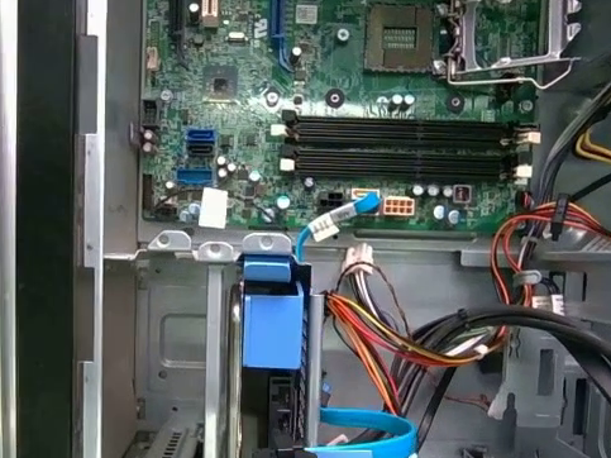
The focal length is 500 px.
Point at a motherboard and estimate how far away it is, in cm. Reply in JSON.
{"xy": [299, 92], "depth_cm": 31.4}
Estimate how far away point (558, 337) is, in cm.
25.0
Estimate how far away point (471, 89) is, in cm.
31.1
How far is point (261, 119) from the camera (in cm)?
31.5
